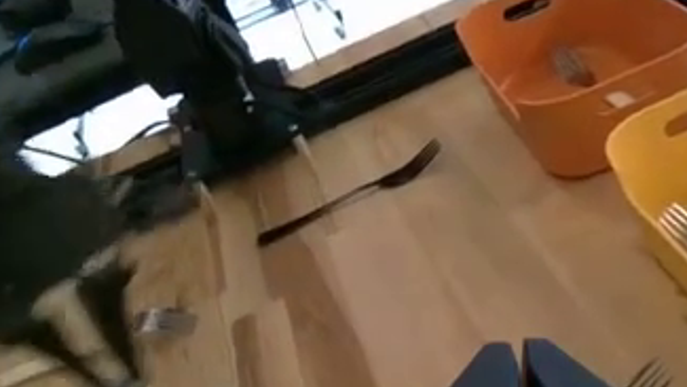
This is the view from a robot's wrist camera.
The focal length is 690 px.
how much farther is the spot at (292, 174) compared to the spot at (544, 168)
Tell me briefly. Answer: Depth-wise, the spot at (292, 174) exceeds the spot at (544, 168) by 157 mm.
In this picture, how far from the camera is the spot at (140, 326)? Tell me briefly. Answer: Looking through the camera, the spot at (140, 326) is about 565 mm away.
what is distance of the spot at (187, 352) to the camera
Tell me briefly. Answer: The spot at (187, 352) appears at a camera distance of 520 mm.
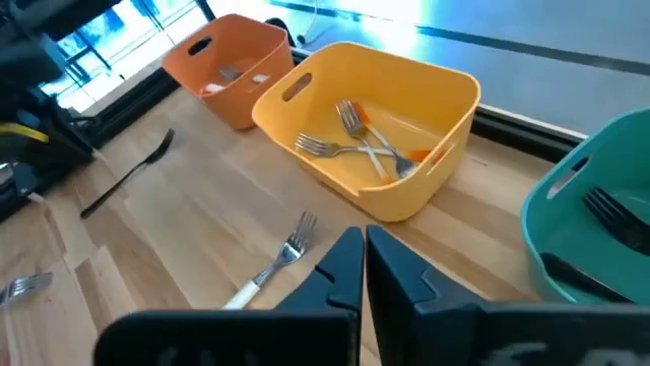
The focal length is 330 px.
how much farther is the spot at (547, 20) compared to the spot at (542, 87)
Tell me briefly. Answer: Depth-wise, the spot at (547, 20) exceeds the spot at (542, 87) by 248 mm.
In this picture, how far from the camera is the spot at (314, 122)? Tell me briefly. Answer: Looking through the camera, the spot at (314, 122) is about 415 mm away.
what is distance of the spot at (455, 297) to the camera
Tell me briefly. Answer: The spot at (455, 297) appears at a camera distance of 61 mm.
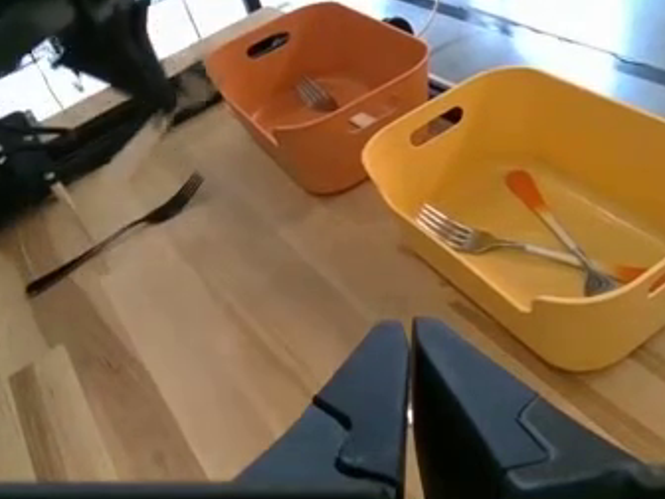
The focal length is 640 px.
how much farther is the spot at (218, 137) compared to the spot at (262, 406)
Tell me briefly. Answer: Depth-wise, the spot at (218, 137) exceeds the spot at (262, 406) by 253 mm.
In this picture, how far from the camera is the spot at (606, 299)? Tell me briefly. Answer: Looking through the camera, the spot at (606, 299) is about 301 mm away.
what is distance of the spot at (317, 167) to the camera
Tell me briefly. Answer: The spot at (317, 167) appears at a camera distance of 504 mm.
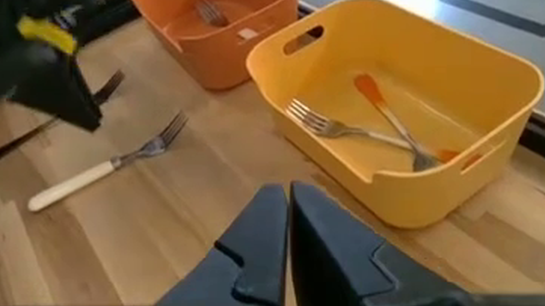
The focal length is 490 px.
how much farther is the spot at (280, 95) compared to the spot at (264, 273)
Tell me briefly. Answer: Depth-wise, the spot at (280, 95) exceeds the spot at (264, 273) by 380 mm.
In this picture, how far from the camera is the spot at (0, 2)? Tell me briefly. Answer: Looking through the camera, the spot at (0, 2) is about 350 mm away.
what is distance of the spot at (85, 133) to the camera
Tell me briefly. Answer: The spot at (85, 133) appears at a camera distance of 514 mm.
